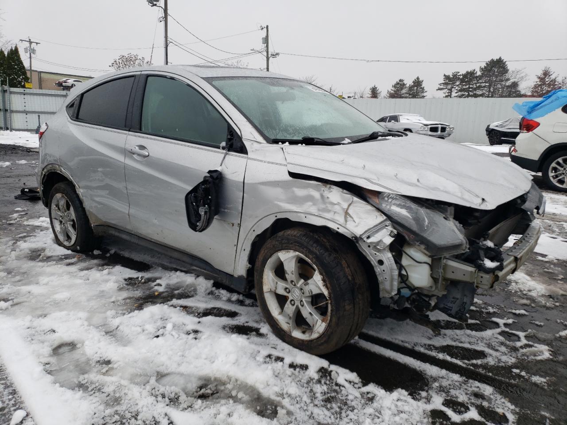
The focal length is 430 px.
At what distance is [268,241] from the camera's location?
264 cm

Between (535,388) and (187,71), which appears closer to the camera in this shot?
(535,388)

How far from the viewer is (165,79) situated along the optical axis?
3391 millimetres

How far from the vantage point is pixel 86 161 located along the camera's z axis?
12.6 ft

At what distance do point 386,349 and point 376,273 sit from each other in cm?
71

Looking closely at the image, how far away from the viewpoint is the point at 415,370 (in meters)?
2.50

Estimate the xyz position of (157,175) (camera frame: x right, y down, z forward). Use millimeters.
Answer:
(-942, -273, 3182)

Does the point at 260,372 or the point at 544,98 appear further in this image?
the point at 544,98

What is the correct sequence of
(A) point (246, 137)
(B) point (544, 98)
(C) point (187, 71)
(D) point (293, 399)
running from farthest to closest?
(B) point (544, 98) → (C) point (187, 71) → (A) point (246, 137) → (D) point (293, 399)

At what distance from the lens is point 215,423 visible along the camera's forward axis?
204 cm

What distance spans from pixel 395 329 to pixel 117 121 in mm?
2825

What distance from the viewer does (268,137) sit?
280 centimetres

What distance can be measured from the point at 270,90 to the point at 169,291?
6.01 feet

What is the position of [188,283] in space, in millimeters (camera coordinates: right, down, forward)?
(-819, 617, 3670)

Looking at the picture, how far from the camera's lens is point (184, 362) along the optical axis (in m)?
2.51

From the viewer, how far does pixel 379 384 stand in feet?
7.78

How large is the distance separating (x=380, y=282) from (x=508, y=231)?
131 cm

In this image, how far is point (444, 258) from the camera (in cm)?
223

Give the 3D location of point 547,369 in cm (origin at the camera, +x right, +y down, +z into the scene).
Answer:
(157, 93, 253)

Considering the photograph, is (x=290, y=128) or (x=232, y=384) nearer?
(x=232, y=384)

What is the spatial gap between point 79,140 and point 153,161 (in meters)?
1.17

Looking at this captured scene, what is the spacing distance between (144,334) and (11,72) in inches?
1828

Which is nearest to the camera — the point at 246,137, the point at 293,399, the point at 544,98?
the point at 293,399
